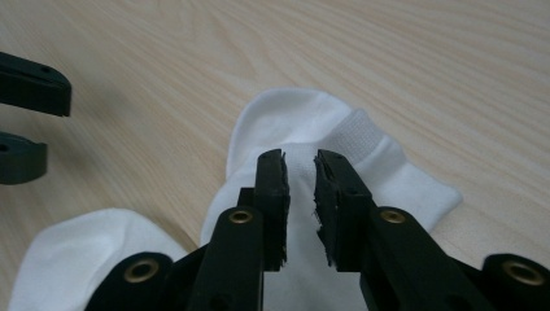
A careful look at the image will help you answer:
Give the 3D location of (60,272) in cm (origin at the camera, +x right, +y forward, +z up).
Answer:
(-9.7, 12.7, -5.4)

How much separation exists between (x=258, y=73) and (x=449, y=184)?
0.390 feet

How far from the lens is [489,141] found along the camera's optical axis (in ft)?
0.455

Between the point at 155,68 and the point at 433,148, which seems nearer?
the point at 433,148

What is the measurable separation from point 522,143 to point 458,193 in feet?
0.150

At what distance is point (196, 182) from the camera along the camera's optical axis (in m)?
0.144

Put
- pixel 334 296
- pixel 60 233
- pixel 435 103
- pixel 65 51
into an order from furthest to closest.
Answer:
pixel 65 51, pixel 435 103, pixel 60 233, pixel 334 296

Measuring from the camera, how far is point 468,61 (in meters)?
0.161

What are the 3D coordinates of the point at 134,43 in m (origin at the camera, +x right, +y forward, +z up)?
(-0.098, 0.196, 0.078)

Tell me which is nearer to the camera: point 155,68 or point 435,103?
point 435,103

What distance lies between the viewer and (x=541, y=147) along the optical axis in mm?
135

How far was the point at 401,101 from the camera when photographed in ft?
0.504

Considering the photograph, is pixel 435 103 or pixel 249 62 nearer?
pixel 435 103

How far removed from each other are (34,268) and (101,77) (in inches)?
4.65

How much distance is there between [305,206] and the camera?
10.2 centimetres

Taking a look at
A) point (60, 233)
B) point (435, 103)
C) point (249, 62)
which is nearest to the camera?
point (60, 233)

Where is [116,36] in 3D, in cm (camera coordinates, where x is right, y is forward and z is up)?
(-11.4, 20.1, 8.5)

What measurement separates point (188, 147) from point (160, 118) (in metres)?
0.028

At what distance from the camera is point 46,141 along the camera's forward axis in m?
0.165

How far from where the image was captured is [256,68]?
17.4cm

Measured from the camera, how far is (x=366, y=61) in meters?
0.168

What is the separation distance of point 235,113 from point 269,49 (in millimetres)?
51

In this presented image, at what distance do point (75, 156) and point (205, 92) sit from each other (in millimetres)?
82
